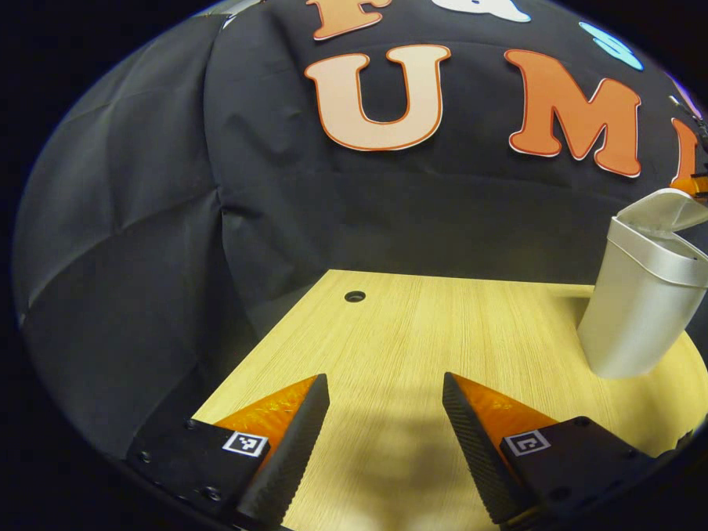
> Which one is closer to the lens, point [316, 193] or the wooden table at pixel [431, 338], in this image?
The wooden table at pixel [431, 338]
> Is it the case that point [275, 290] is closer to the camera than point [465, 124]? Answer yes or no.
No
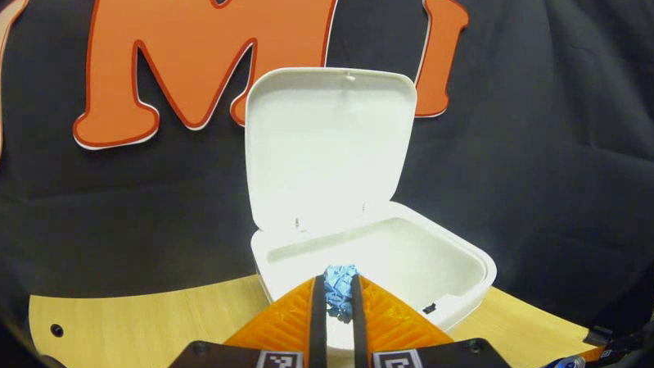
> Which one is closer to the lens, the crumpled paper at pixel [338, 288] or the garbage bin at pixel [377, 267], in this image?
The crumpled paper
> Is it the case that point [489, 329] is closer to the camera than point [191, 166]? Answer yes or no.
No
